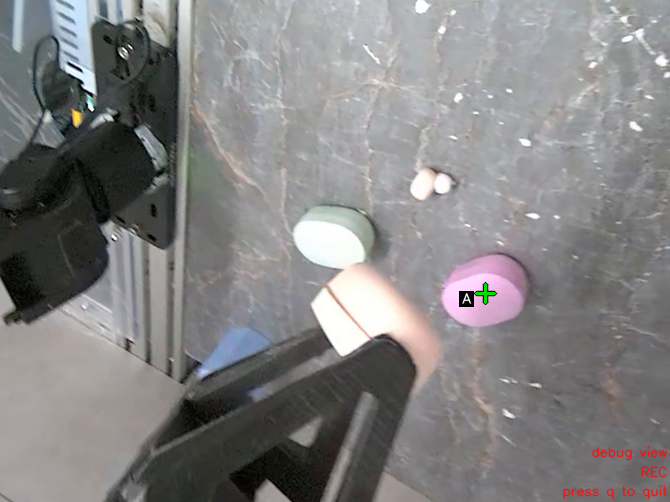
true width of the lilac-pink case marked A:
62 millimetres
